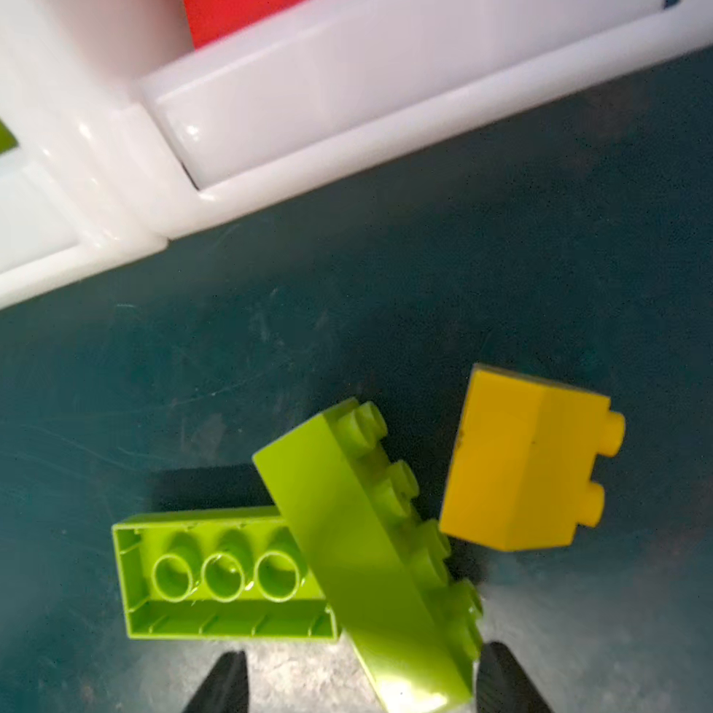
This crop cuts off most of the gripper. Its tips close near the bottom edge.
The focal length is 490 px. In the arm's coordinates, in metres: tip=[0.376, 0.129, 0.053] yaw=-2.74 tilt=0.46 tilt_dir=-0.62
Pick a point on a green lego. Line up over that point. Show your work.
Green lego: at (407, 613)
Spot straight below the gripper: (374, 665)
Offset right in the image ≈ 0.007 m
Offset up in the image ≈ 0.012 m
Image right, in the arm's axes = (cos(yaw), sin(yaw)) = (cos(-2.74), sin(-2.74)) = (-0.920, -0.391)
Image up, in the arm's axes = (-sin(yaw), cos(yaw)) = (0.391, -0.920)
Move = offset right × image right + offset up × image up = 0.007 × (-0.920, -0.391) + 0.012 × (0.391, -0.920) = (-0.002, -0.014) m
Goal = tip + move = (0.376, 0.129) + (-0.002, -0.014) = (0.374, 0.115) m
Length of the move = √((-0.002)² + (-0.014)²) = 0.014 m
Lined up to begin with (within 0.02 m)? 0.014 < 0.02, so yes
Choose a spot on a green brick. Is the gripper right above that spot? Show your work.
Green brick: at (212, 570)
Spot straight below the gripper: (374, 665)
Offset right in the image ≈ -0.047 m
Offset up in the image ≈ 0.009 m
Image right, in the arm's axes = (cos(yaw), sin(yaw)) = (cos(-2.74), sin(-2.74)) = (-0.920, -0.391)
Image up, in the arm's axes = (-sin(yaw), cos(yaw)) = (0.391, -0.920)
Move = offset right × image right + offset up × image up = -0.047 × (-0.920, -0.391) + 0.009 × (0.391, -0.920) = (0.047, 0.010) m
Goal = tip + move = (0.376, 0.129) + (0.047, 0.010) = (0.423, 0.139) m
Length of the move = √(0.047² + 0.010²) = 0.048 m
Lined up (within 0.02 m)? 0.048 ≥ 0.02, so no
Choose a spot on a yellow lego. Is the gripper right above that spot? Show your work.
Yellow lego: at (533, 427)
Spot straight below the gripper: (374, 665)
Offset right in the image ≈ 0.031 m
Offset up in the image ≈ 0.049 m
Image right, in the arm's axes = (cos(yaw), sin(yaw)) = (cos(-2.74), sin(-2.74)) = (-0.920, -0.391)
Image up, in the arm's axes = (-sin(yaw), cos(yaw)) = (0.391, -0.920)
Move = offset right × image right + offset up × image up = 0.031 × (-0.920, -0.391) + 0.049 × (0.391, -0.920) = (-0.009, -0.057) m
Goal = tip + move = (0.376, 0.129) + (-0.009, -0.057) = (0.367, 0.072) m
Length of the move = √((-0.009)² + (-0.057)²) = 0.058 m
Lined up (within 0.02 m)? 0.058 ≥ 0.02, so no
